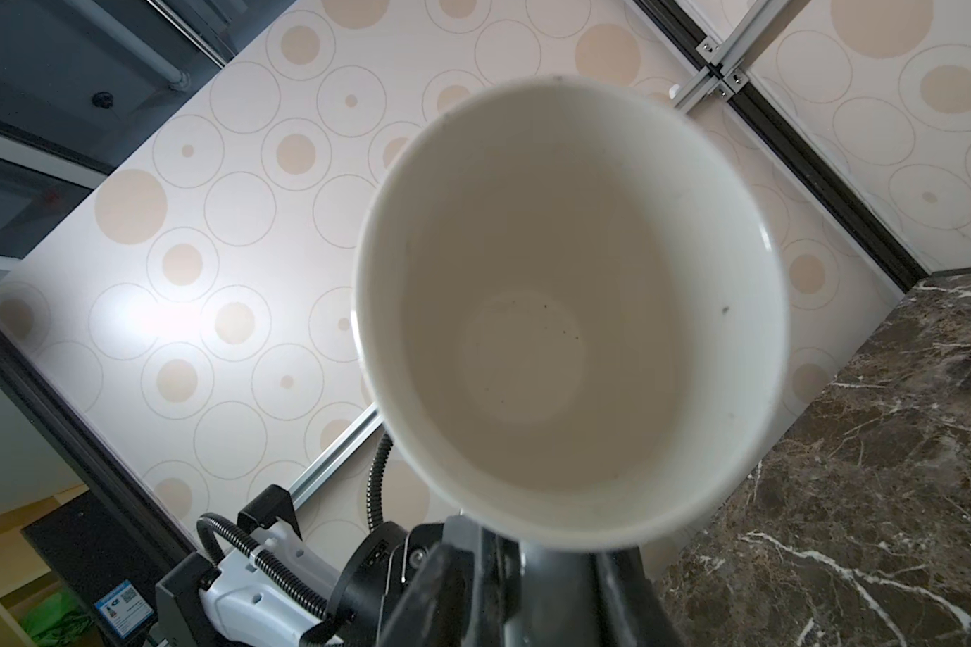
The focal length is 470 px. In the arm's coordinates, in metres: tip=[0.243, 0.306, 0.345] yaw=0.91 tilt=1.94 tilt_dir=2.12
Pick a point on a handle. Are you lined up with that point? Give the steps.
Handle: at (549, 603)
Spot straight below the gripper: below the image
Error right in the image ≈ 0.003 m
Error up in the image ≈ -0.012 m, ignoring height (the point only appears above the landing spot because of the viewpoint)
Image right, in the arm's axes = (cos(yaw), sin(yaw)) = (cos(0.91), sin(0.91)) = (0.614, 0.790)
Image up, in the arm's axes = (-sin(yaw), cos(yaw)) = (-0.790, 0.614)
Move = error right * image right + error up * image up = 0.003 * (0.614, 0.790) + (-0.012) * (-0.790, 0.614) = (0.011, -0.005) m
Goal = tip + move = (0.243, 0.306) + (0.011, -0.005) = (0.254, 0.301) m
Length of the move = sqrt(0.011^2 + (-0.005)^2) = 0.012 m
Lined up (within 0.02 m)? 0.012 < 0.02, so yes
